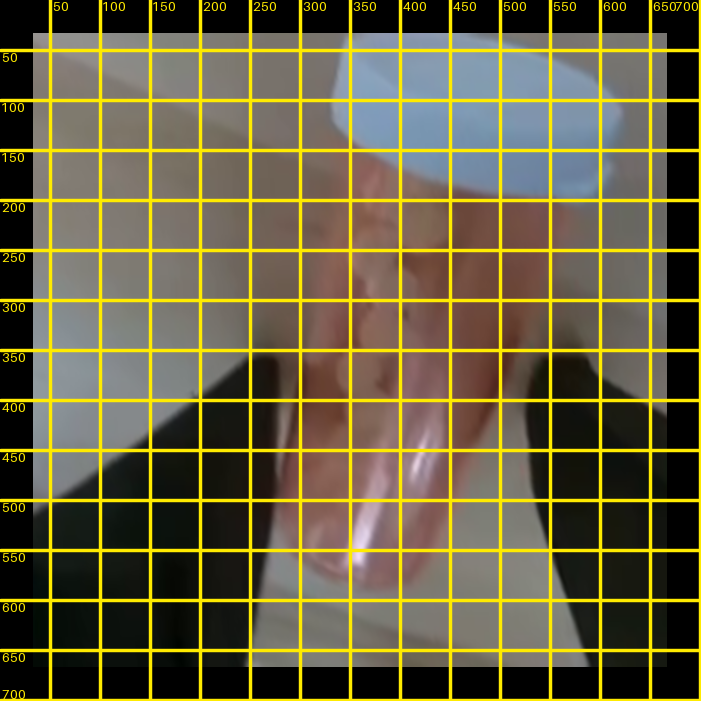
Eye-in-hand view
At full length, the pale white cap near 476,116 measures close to 30 millimetres.
